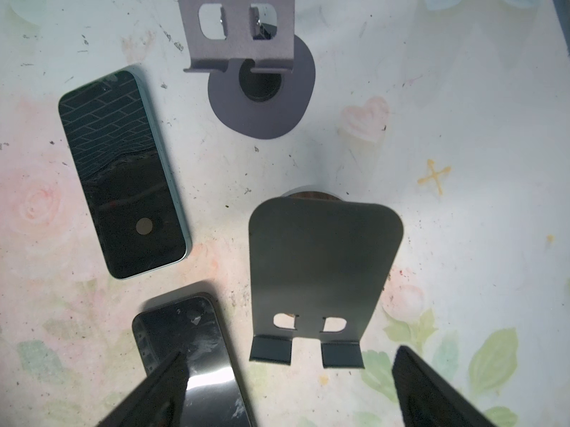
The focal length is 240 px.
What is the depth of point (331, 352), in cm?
14.9
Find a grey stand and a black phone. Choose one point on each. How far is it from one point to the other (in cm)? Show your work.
Grey stand: pixel (325, 246), depth ~ 11.0 cm
Black phone: pixel (108, 123), depth ~ 19.2 cm
Difference in the image plane ~ 18.1 cm
Depth difference = 19.2 - 11.0 = 8.2 cm
Total distance = sqrt(difference in the image plane**2 + depth difference**2) = sqrt(18.1**2 + 8.2**2) = 19.9 cm
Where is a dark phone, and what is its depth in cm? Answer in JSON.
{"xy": [180, 326], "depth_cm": 19.1}
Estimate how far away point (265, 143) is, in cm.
19.3
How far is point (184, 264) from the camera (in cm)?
20.0
